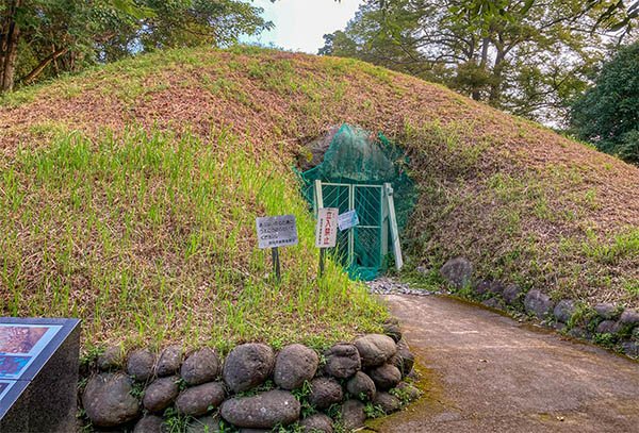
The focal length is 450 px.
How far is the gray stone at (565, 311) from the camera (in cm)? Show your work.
Edges: (564, 299), (564, 323)
Actual size: about 22.9 cm
Apparent size = 323 - 299 = 24 px
Distance from the camera = focal length * actual size / apparent size = 450 * 22.9 / 24 = 429.4 cm
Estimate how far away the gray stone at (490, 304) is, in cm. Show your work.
Edges: (480, 303), (500, 307)
Actual size: about 24.1 cm
Apparent size = sqrt((500 - 480)^2 + (307 - 303)^2) = 20 px
Distance from the camera = focal length * actual size / apparent size = 450 * 24.1 / 20 = 542.2 cm
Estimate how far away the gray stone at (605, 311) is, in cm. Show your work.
Edges: (593, 307), (620, 310)
Actual size: about 24.8 cm
Apparent size = sqrt((620 - 593)^2 + (310 - 307)^2) = 27 px
Distance from the camera = focal length * actual size / apparent size = 450 * 24.8 / 27 = 413.3 cm
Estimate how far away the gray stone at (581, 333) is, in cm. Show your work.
Edges: (568, 332), (591, 334)
Actual size: about 22.4 cm
Apparent size = sqrt((591 - 568)^2 + (334 - 332)^2) = 23 px
Distance from the camera = focal length * actual size / apparent size = 450 * 22.4 / 23 = 438.3 cm
